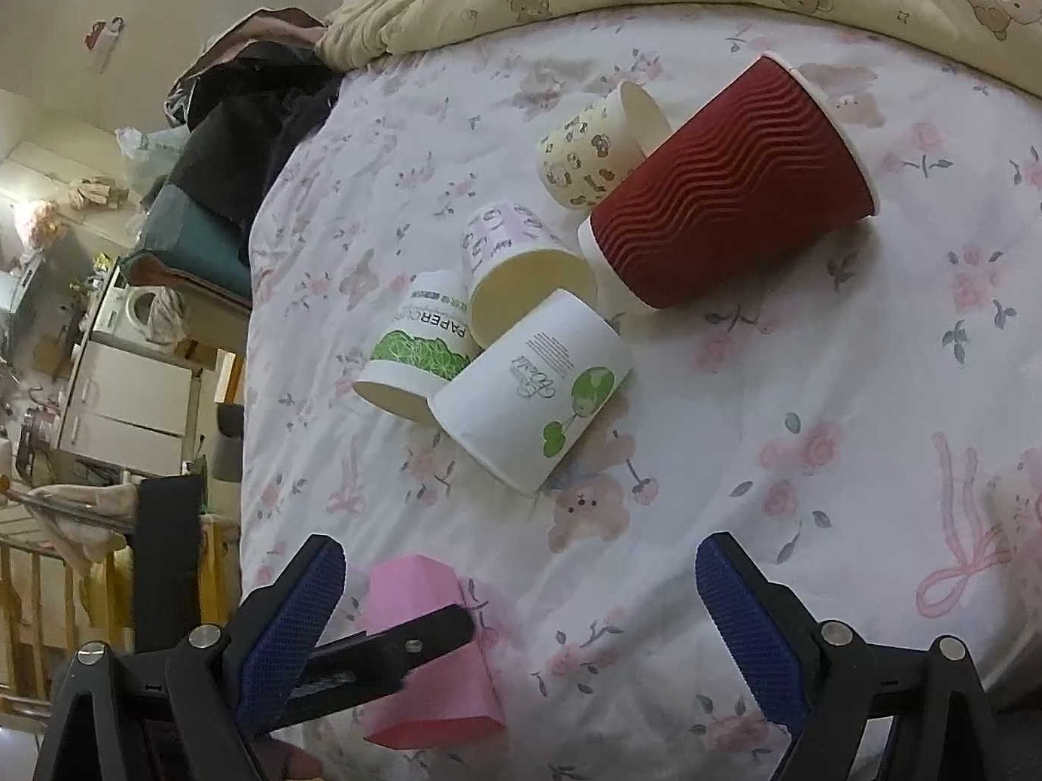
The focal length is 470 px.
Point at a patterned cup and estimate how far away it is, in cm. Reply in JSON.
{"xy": [586, 156], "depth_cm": 22.4}
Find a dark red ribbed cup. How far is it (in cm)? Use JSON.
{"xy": [757, 173], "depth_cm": 14.2}
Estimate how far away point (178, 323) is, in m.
0.77
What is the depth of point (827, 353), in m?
0.16
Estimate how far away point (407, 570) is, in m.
0.23
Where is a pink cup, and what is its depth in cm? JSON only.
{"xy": [448, 703], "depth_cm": 17.1}
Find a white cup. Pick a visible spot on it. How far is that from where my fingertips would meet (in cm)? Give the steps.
Where the fingertips would meet: at (524, 539), depth: about 12.9 cm
White cup: at (519, 408), depth: about 19.3 cm
Ahead = object depth - fingertip depth = 19.3 - 12.9 = 6.4 cm
Right of the fingertips: about -0.1 cm
Down from the fingertips: about -3.8 cm
Total distance = sqrt(ahead^2 + right^2 + down^2) = sqrt(6.4^2 + (-0.1)^2 + (-3.8)^2) = 7.4 cm
